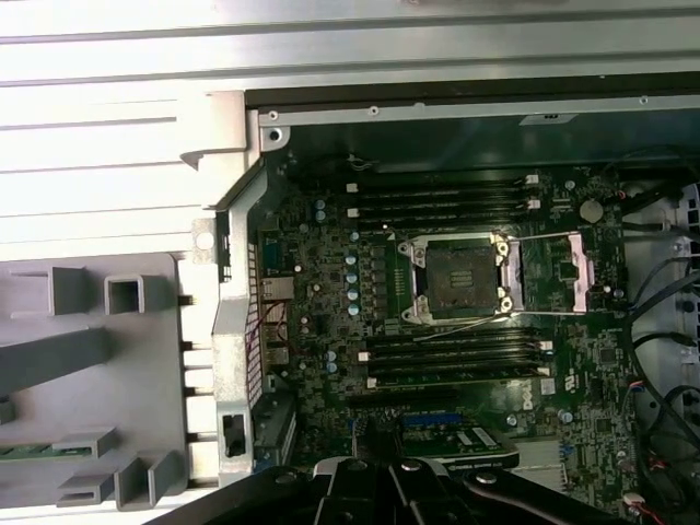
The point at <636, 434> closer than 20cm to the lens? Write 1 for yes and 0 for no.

0

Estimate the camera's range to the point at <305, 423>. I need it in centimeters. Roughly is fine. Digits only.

36

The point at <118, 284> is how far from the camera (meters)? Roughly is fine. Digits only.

0.34

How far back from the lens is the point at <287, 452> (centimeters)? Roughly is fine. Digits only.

28

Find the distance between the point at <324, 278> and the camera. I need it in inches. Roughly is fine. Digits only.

14

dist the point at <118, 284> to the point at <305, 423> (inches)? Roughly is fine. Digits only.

7

